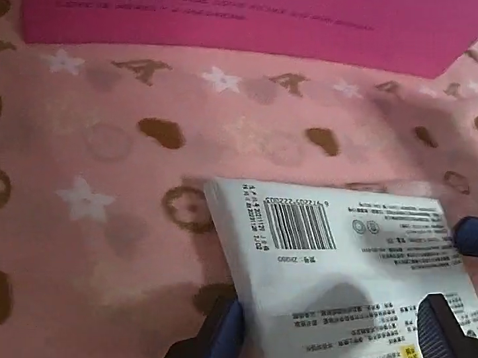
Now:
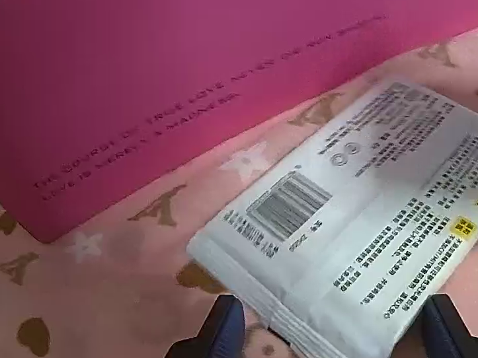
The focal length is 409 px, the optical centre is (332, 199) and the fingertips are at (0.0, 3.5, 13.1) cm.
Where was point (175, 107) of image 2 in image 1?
out of view
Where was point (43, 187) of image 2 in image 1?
out of view
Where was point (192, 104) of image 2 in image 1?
[214, 5]
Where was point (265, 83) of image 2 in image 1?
[268, 24]
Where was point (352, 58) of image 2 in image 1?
[332, 45]
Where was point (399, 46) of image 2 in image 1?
[369, 59]
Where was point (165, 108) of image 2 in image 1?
out of view
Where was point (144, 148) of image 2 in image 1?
[157, 14]
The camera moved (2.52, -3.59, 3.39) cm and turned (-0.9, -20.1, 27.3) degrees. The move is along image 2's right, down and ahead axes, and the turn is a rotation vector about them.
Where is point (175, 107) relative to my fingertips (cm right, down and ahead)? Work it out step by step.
Match in image 1: out of view, so can't triangulate
Estimated depth: about 15.4 cm
Right of the camera: about -6.3 cm
Down from the camera: about -3.7 cm
From the fingertips = (right, down, depth) - fingertips = (-6.3, -3.7, 15.4) - (0.0, 3.5, 13.1) = (-6.3, -7.2, 2.3) cm
Between the fingers? no
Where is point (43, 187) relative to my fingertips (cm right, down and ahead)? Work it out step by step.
Match in image 1: out of view, so can't triangulate
Estimated depth: about 13.6 cm
Right of the camera: about -11.7 cm
Down from the camera: about -0.5 cm
From the fingertips = (right, down, depth) - fingertips = (-11.7, -0.5, 13.6) - (0.0, 3.5, 13.1) = (-11.7, -4.0, 0.5) cm
Between the fingers? no
